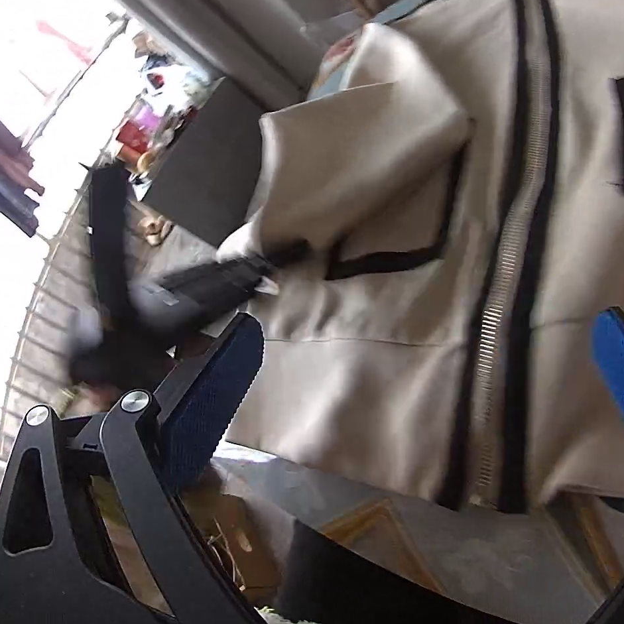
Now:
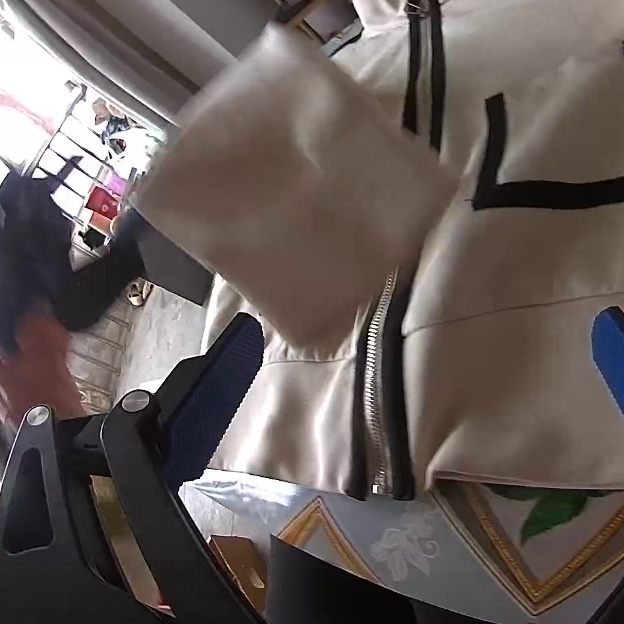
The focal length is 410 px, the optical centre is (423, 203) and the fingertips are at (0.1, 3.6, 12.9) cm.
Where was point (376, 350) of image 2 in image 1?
[496, 341]
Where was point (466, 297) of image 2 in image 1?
[613, 292]
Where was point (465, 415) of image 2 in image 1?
[598, 423]
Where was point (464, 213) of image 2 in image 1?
[608, 198]
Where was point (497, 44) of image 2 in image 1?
[618, 25]
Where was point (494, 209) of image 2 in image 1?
out of view
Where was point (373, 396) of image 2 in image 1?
[486, 394]
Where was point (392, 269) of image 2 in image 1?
[512, 250]
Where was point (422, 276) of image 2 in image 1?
[559, 263]
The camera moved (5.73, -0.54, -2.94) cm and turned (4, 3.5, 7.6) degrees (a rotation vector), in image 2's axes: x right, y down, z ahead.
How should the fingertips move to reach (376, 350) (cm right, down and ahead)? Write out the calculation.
Same point in image 1: (496, 341)
Lens distortion: small
Without the rotation = (496, 341) rotated by (-4, -3.5, -7.6) degrees = (492, 362)
Shift in x = 492 - 376 = 116 px
Pixels from centre = 492 - 423 = 69 px
Depth = (focal length × move right - pixels from centre × move ahead) / shift = (410 × 5.73 - 69 × (-2.94)) / 116 = (2349.3 - (-202.86)) / 116 = 2552.16 / 116 = 22.0 cm
Right of the camera ≈ -2.6 cm
Down from the camera ≈ 8.3 cm
From the fingertips = (right, down, depth) - fingertips = (-2.6, 8.3, 22.0) - (0.1, 3.6, 12.9) = (-2.7, 4.7, 9.1) cm
Would closing now pinch that exact spot? no
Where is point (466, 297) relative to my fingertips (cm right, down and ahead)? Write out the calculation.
Same point in image 1: (613, 292)
Lens distortion: too large to triangulate
Estimated depth ≈ 19.7 cm
Right of the camera = (x - centre x) × depth / focal length = (466 - 423) × 19.7 / 410 = 2.1 cm
Down from the camera = (y - centre y) × depth / focal length = (297 - 203) × 19.7 / 410 = 4.5 cm
From the fingertips = (right, down, depth) - fingertips = (2.1, 4.5, 19.7) - (0.1, 3.6, 12.9) = (2.0, 0.9, 6.8) cm
Would closing now pinch that exact spot? no
